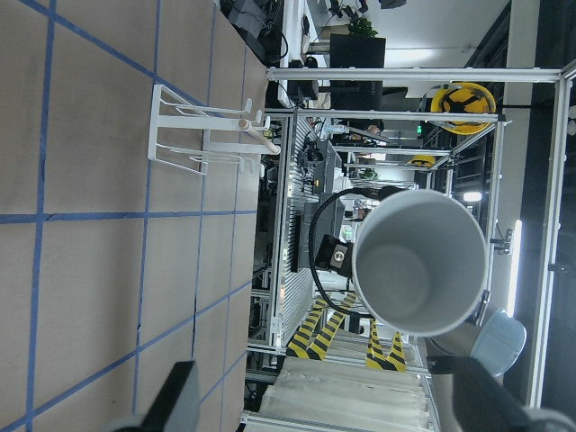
- How far does the camera sit from point (70, 417)? Measure in mm. Just the number.
= 573
- Please report the distance between the lens and point (40, 131). Measure in mm. Just the number.
= 484
- If you measured straight from point (22, 184) to point (301, 141) with a ruler, what would you get? Measure in mm. Just the number.
= 1795
- Any idea how far point (70, 417) is from point (390, 76)? Measure in mm. Just the number.
= 1217
- How far is point (22, 184) from where the picture was taken? Measure in mm. Just the number.
= 465
- What's the as-the-crow-flies distance from point (40, 131) to point (128, 363)? Measure in mm. Just the number.
= 412
